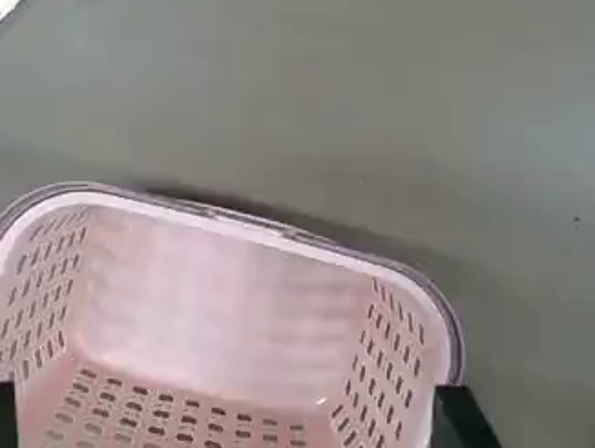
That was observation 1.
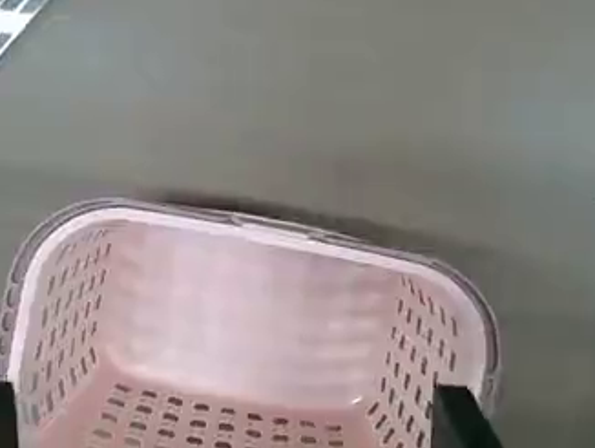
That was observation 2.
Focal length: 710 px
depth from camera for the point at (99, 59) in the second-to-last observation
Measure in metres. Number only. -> 0.566
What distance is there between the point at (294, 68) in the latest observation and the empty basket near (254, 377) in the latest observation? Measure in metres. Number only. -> 0.262
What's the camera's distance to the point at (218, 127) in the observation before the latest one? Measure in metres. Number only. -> 0.582
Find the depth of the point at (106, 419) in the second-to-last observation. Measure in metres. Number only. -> 0.535
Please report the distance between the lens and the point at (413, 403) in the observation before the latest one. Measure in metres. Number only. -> 0.470
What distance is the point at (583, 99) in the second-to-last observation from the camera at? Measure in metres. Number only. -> 0.596
